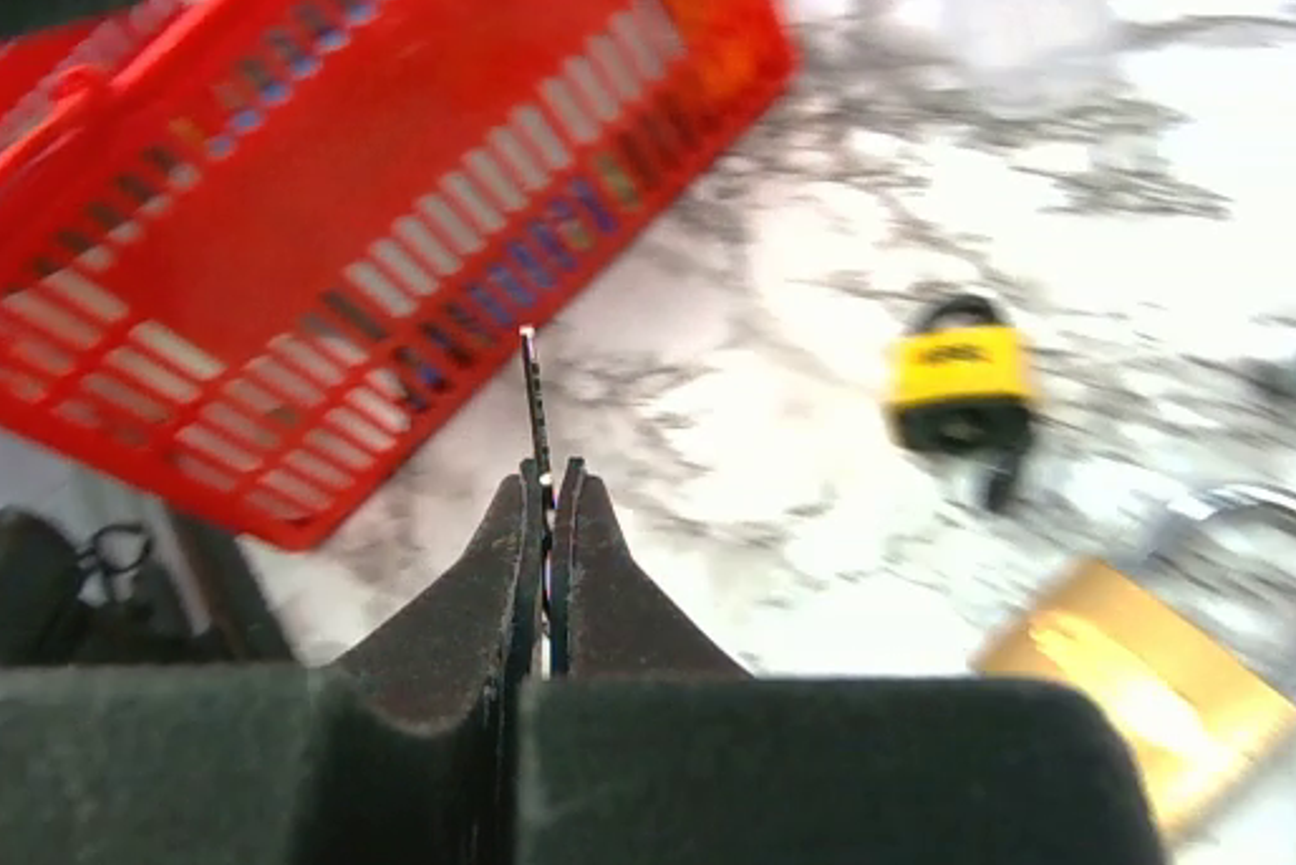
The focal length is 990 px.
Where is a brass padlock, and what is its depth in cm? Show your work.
Location: (1201, 719)
Endpoints: (1127, 563), (1293, 729)
Span in the image = √((1293 - 1127)² + (729 - 563)²) = 235 px
True span ≈ 6.2 cm
Distance from the camera = focal length × true span / span in the image = 990 × 6.2 / 235 = 26.1 cm
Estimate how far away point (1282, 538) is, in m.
0.279
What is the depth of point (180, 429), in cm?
44.5
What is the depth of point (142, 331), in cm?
41.4
